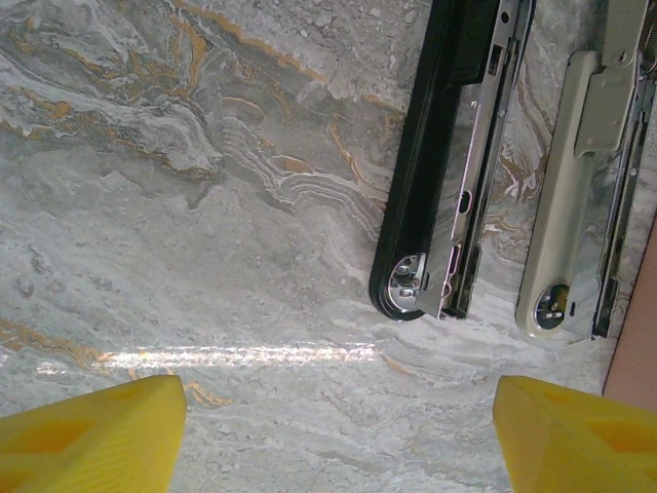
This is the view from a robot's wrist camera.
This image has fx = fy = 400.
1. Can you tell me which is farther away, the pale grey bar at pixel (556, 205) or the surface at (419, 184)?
Farther: the pale grey bar at pixel (556, 205)
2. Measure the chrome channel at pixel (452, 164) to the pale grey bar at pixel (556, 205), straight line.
Straight line: 8.5 cm.
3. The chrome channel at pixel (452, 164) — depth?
About 16.2 cm from the camera.
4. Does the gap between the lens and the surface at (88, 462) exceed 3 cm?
yes
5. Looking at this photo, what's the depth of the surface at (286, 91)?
It's about 15.5 cm away.
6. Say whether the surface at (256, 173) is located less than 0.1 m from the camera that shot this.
no
